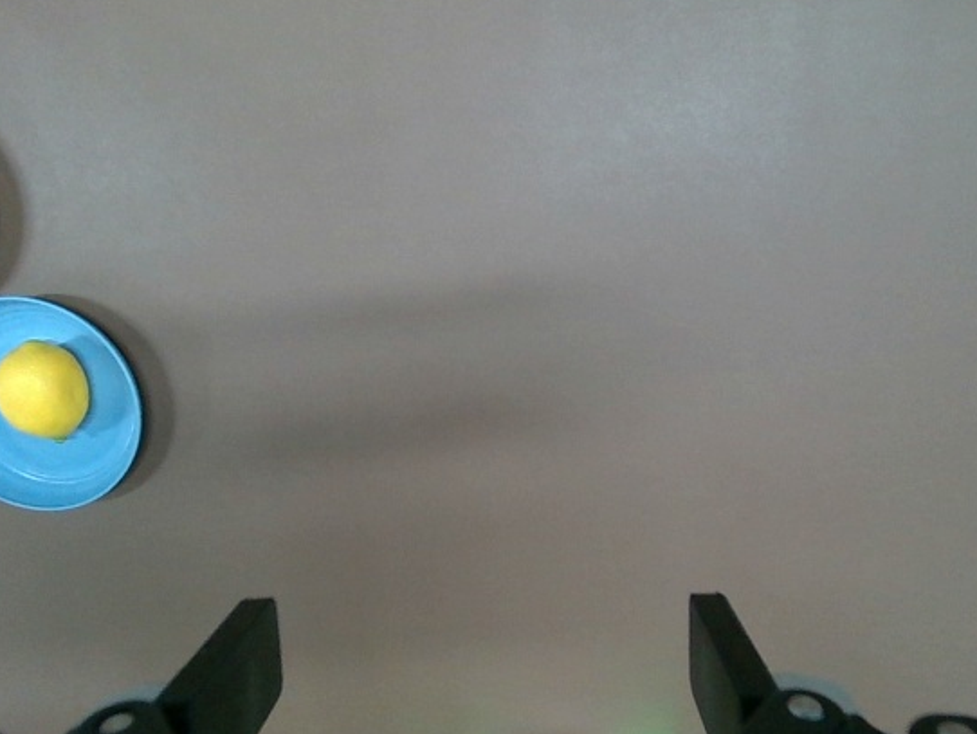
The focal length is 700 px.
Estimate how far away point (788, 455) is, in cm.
61.5
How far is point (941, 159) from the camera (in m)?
0.552
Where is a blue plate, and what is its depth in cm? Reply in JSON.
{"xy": [33, 473], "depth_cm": 64.7}
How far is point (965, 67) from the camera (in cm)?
53.6
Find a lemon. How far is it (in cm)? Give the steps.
Location: (42, 394)
Endpoints: (7, 355), (78, 426)
Span in pixels = sqrt((78 - 7)^2 + (426 - 355)^2) = 100 px
True span ≈ 8.1 cm
Depth = focal length * true span / span in pixels = 700 * 8.1 / 100 = 56.7 cm
